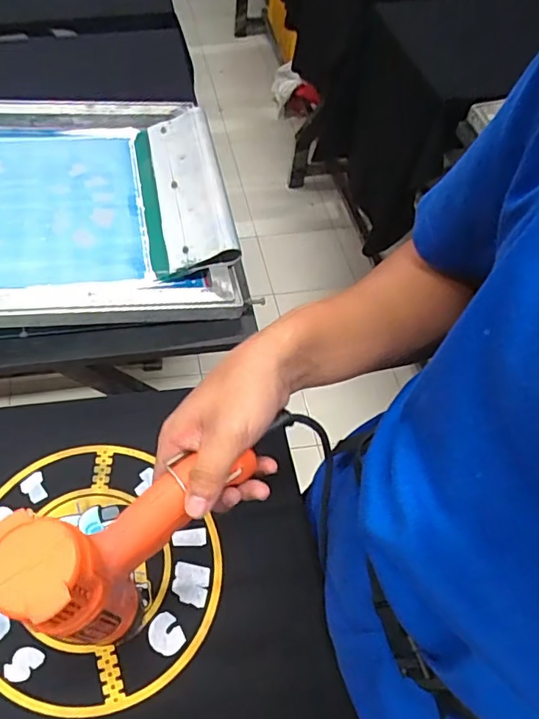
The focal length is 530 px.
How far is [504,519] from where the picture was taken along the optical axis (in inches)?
11.70

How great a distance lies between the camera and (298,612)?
51.4cm

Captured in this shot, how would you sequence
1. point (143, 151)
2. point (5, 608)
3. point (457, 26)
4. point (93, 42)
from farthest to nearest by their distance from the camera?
point (457, 26) > point (93, 42) > point (143, 151) > point (5, 608)

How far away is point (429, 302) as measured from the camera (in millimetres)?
435

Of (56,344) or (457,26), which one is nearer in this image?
(56,344)

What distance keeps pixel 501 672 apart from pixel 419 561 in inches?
2.74

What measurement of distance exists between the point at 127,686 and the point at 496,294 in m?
0.43

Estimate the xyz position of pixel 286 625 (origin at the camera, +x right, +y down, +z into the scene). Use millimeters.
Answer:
(13, 267, 505)

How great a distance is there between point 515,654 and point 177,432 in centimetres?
21.9

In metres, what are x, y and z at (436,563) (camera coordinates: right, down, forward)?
(0.095, 0.124, 0.321)

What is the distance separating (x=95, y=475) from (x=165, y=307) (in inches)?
9.60

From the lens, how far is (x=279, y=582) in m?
0.52

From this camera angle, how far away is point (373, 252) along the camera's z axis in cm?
145.4

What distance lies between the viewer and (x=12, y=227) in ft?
2.45

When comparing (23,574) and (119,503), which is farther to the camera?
(119,503)

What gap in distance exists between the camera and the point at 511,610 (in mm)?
282

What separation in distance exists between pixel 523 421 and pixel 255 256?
1931 millimetres

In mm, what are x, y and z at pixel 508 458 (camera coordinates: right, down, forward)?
(120, 55, 293)

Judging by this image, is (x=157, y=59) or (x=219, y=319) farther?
(x=157, y=59)

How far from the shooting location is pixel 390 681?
1.330 ft

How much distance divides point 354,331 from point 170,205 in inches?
19.18

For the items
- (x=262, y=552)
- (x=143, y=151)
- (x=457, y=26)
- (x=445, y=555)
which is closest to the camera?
(x=445, y=555)

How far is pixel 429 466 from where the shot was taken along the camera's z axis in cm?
34.6
